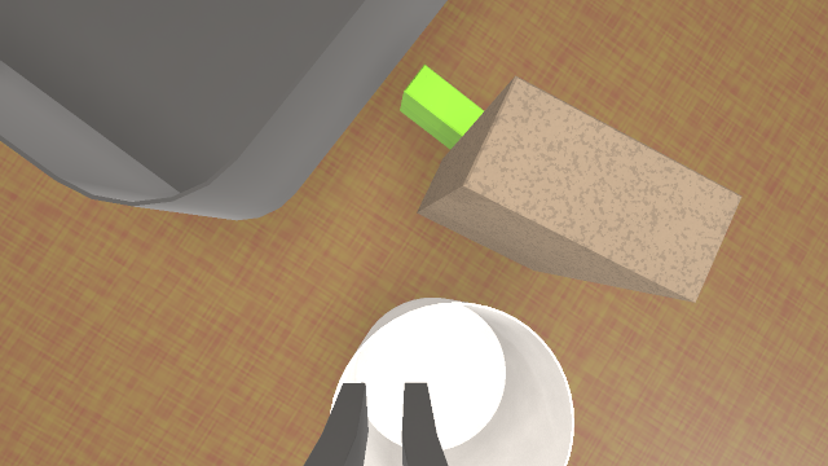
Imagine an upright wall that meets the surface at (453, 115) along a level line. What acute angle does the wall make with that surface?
90 degrees
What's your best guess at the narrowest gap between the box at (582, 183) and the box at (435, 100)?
0.005 metres
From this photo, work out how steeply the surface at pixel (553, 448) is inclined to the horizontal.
84 degrees
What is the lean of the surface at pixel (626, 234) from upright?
90 degrees
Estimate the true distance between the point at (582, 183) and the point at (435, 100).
0.122 metres
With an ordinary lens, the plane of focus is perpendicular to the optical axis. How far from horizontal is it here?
6 degrees
